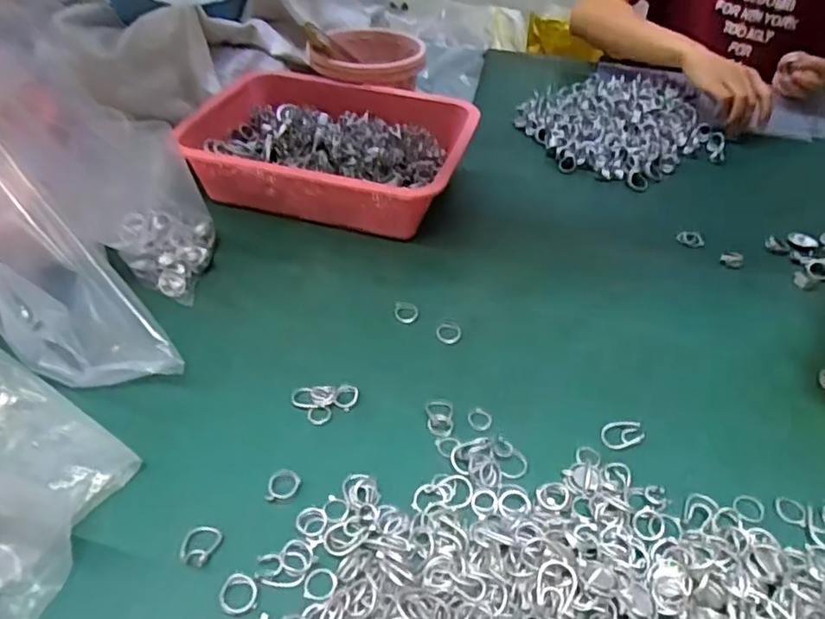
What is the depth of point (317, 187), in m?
0.696
